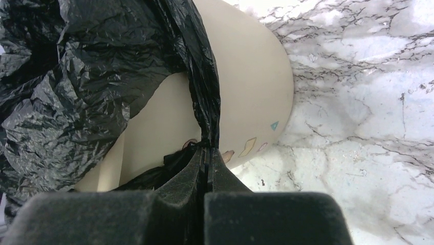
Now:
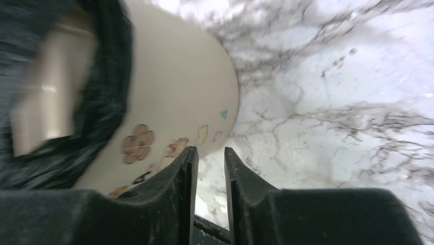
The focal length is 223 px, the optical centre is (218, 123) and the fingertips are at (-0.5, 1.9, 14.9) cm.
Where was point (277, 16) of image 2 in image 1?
[355, 19]
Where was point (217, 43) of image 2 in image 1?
[276, 42]
